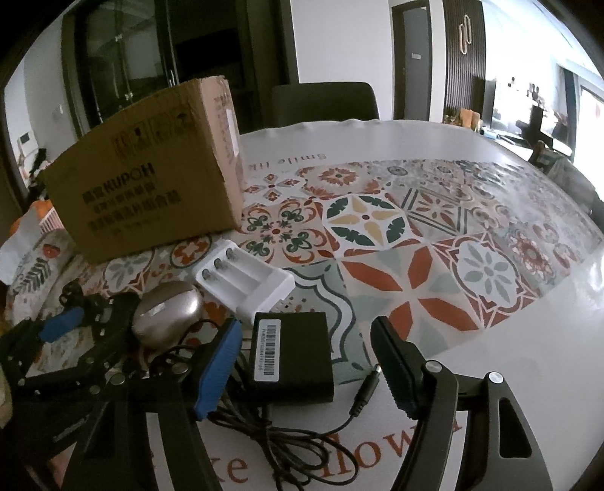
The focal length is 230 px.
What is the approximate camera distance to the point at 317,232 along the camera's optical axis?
216 millimetres

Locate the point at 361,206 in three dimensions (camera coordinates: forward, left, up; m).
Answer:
(0.242, -0.060, 0.058)

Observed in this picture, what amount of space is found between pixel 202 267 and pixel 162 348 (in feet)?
0.237

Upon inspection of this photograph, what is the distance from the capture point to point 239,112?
4.189 feet

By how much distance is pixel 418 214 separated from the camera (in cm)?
22.5

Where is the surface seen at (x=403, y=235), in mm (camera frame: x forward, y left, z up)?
(204, -92, 23)

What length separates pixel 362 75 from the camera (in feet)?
3.410

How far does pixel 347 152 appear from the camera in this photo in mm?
359

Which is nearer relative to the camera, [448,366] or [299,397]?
[299,397]

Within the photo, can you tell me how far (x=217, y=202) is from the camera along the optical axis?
0.198m

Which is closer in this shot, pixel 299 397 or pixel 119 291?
pixel 299 397

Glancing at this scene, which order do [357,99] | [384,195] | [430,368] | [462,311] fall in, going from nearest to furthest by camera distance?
[430,368] < [462,311] < [384,195] < [357,99]

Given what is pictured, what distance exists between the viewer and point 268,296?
151 mm

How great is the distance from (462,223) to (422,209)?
4.9cm

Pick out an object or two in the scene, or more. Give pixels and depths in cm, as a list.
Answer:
- power adapter (292, 357): 10.6 cm
- box (143, 188): 16.8 cm

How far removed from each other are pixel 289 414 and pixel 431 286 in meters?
0.136

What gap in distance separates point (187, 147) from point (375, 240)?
0.181 m

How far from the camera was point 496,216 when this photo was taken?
0.217m
